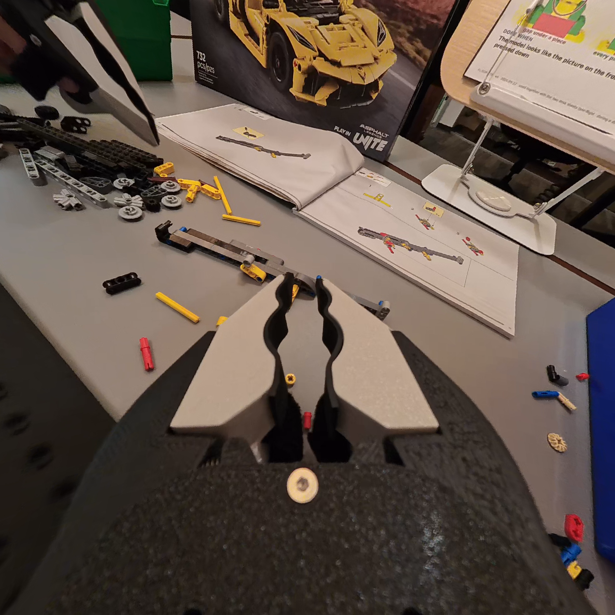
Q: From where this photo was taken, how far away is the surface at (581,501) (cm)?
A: 17.9 centimetres.
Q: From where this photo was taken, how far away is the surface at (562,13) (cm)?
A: 27.8 centimetres.
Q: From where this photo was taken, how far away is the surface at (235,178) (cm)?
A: 32.3 centimetres.
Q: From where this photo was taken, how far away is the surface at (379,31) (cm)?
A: 34.7 centimetres.
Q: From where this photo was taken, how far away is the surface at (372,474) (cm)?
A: 5.1 centimetres.
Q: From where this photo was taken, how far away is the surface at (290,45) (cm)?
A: 39.2 centimetres.
